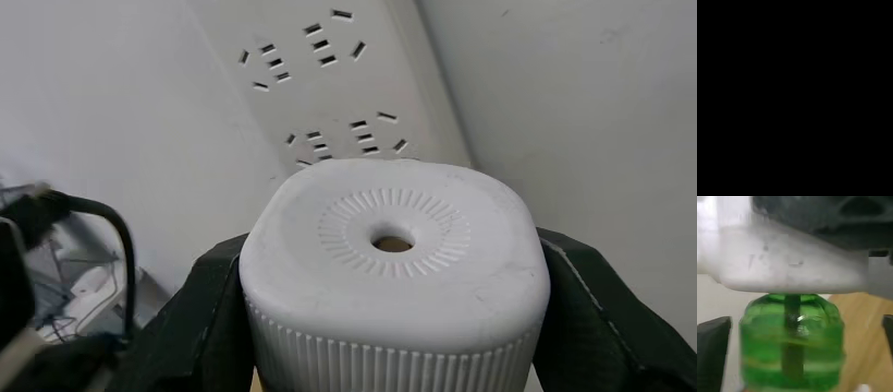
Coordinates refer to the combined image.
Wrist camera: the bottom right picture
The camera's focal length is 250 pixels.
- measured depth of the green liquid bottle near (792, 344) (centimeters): 8
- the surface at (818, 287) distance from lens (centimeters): 7
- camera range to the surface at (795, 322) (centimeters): 8
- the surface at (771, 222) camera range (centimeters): 6
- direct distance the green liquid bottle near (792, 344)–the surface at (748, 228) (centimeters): 4
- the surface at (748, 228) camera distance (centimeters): 7
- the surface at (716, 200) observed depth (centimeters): 7
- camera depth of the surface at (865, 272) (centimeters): 7
